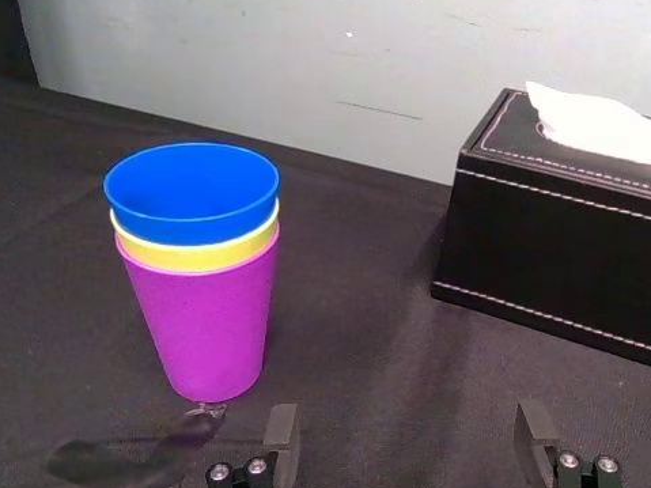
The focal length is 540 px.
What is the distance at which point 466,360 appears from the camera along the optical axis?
276 mm

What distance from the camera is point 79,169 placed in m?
0.435

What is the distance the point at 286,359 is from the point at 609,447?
15.9 cm

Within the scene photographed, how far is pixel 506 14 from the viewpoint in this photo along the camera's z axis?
1.915 ft

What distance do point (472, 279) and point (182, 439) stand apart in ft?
0.560

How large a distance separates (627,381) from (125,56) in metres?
0.835

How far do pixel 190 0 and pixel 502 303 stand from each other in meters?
0.656

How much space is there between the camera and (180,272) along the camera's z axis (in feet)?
0.638

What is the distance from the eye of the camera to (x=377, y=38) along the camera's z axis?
0.665 m

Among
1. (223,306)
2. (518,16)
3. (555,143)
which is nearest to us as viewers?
(223,306)

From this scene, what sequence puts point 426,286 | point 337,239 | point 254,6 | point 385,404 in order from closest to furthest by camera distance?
1. point 385,404
2. point 426,286
3. point 337,239
4. point 254,6

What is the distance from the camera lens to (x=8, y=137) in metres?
0.476

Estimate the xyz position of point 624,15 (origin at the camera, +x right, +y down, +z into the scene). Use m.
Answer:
(0.311, -0.239, 0.532)

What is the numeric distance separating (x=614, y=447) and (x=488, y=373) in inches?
2.63

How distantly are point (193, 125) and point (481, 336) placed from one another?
0.345m

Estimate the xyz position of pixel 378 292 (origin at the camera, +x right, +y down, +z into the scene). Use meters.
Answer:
(0.032, 0.030, 0.321)

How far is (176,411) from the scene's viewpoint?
24.5cm

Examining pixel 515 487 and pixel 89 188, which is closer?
pixel 515 487

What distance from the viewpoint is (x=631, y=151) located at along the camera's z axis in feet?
0.884

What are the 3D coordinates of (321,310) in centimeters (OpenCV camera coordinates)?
(-0.2, 3.8, 30.6)

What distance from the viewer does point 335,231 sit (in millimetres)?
375

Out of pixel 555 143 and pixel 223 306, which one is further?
pixel 555 143
